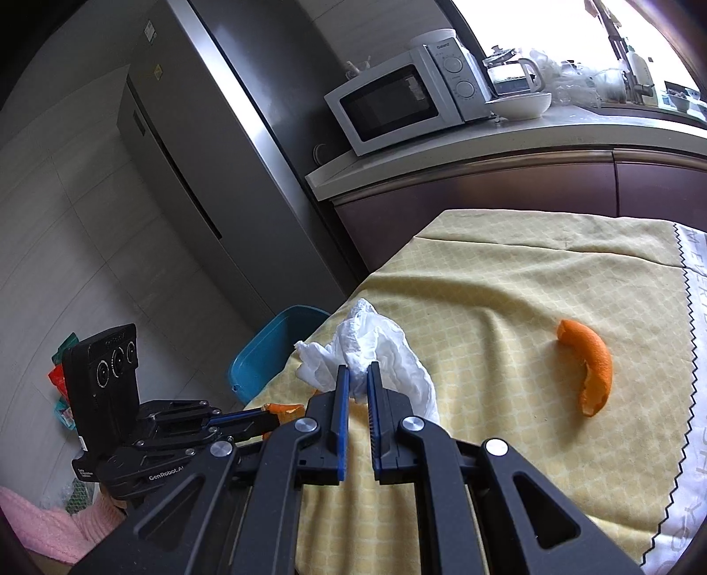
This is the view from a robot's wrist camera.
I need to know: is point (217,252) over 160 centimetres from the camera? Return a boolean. false
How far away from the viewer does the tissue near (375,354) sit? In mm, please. 129 millimetres
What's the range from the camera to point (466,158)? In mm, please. 448 millimetres
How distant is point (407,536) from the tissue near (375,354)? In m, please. 0.113 metres
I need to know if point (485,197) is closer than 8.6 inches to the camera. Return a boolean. false
